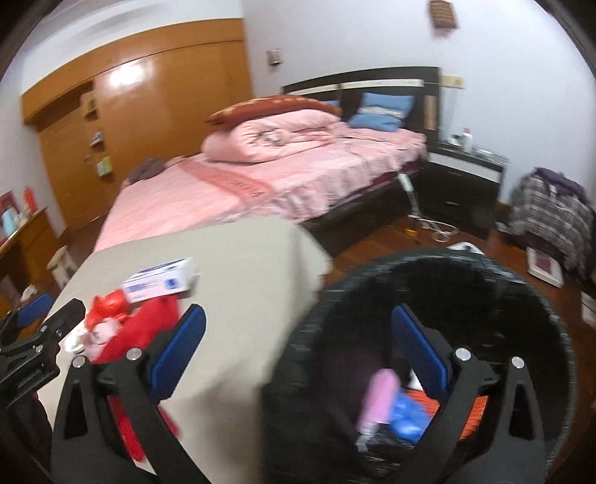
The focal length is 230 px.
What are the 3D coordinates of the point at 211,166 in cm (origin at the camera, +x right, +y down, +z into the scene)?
(-51.6, -45.3, 121.6)

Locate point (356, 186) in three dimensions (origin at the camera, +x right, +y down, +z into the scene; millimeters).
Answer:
(272, -274, 1042)

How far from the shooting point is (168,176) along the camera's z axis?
1306 mm

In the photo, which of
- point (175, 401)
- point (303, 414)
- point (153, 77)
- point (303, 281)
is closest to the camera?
point (303, 414)

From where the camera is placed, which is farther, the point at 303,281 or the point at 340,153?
the point at 340,153

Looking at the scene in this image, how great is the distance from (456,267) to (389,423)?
214 millimetres

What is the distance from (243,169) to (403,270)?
0.949m

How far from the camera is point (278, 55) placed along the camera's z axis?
6.974 feet

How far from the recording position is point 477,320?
227mm

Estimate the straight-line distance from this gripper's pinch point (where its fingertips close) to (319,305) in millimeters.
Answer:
92

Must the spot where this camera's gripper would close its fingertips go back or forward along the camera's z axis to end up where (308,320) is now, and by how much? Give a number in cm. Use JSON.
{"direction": "forward", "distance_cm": 7.4}

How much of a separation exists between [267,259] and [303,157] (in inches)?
33.52

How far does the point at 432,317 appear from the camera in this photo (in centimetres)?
26.5

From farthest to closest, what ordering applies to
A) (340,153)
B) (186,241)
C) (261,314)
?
(340,153)
(186,241)
(261,314)

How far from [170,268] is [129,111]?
321.6 cm

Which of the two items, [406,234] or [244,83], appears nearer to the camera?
[406,234]

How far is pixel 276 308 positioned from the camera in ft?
0.848

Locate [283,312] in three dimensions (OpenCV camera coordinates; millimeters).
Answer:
(-18, 79, 256)

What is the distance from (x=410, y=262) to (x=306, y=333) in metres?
0.150

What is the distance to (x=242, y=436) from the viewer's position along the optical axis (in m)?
0.134

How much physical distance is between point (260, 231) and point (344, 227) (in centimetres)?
72.4

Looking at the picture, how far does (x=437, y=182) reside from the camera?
1.159 meters

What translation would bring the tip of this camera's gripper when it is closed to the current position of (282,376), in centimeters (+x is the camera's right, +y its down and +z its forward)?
(-1.4, 6.7, 2.8)

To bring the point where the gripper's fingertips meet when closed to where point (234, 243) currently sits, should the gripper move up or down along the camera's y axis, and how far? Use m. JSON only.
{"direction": "up", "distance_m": 0.037}

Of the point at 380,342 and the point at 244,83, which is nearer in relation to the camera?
the point at 380,342

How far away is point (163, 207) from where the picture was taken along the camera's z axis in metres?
0.786

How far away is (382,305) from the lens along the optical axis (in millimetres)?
250
